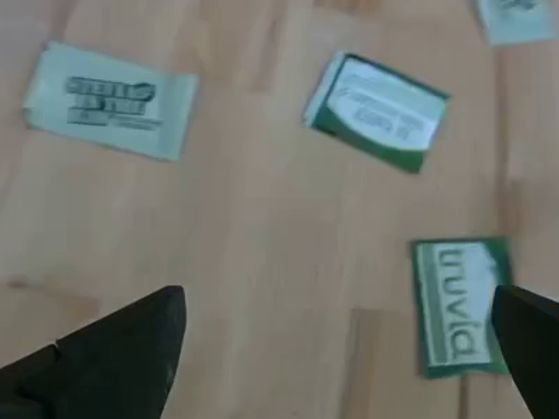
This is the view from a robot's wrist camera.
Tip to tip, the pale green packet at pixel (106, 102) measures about sixty-three millimetres.
